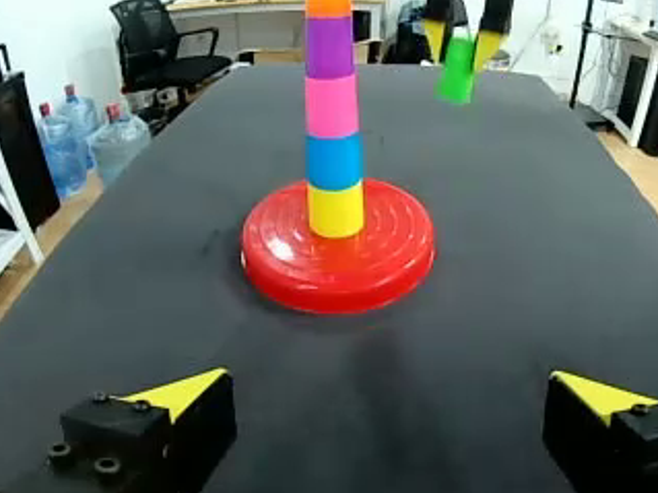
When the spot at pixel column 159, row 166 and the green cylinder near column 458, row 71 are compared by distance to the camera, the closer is the green cylinder near column 458, row 71.
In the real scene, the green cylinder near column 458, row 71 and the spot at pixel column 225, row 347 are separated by 0.276 m, point to point.
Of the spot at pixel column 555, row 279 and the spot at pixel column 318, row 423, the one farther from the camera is the spot at pixel column 555, row 279.
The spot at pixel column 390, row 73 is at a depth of 0.828 m.
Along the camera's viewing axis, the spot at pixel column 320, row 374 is 0.288 m out.
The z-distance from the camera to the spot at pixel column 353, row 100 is 0.311 m.
